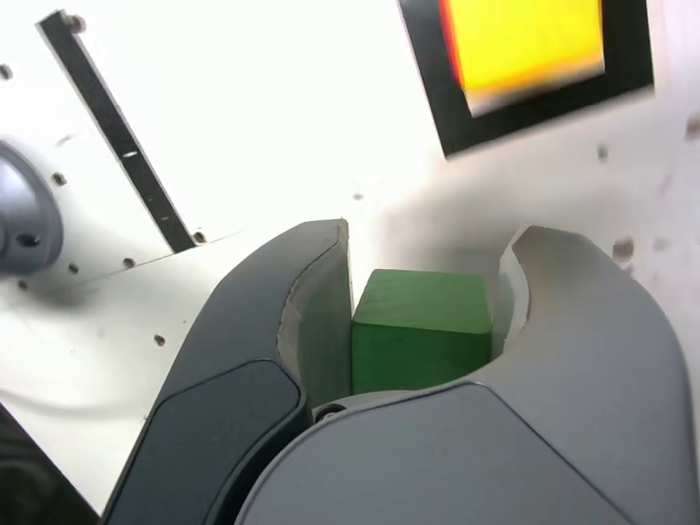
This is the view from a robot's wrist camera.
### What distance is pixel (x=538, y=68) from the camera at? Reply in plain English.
Estimated at 5.2in.

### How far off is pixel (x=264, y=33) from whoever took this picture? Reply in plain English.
8.5in, roughly.

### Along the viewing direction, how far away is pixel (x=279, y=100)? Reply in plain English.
Its depth is about 9.1in.

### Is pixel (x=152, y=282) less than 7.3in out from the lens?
no

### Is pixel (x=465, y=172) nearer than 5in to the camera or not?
no

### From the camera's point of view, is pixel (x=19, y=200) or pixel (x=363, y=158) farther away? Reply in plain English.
Pixel (x=19, y=200) is the more distant one.

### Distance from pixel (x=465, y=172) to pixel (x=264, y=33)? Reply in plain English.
Best guess: 5.0in.

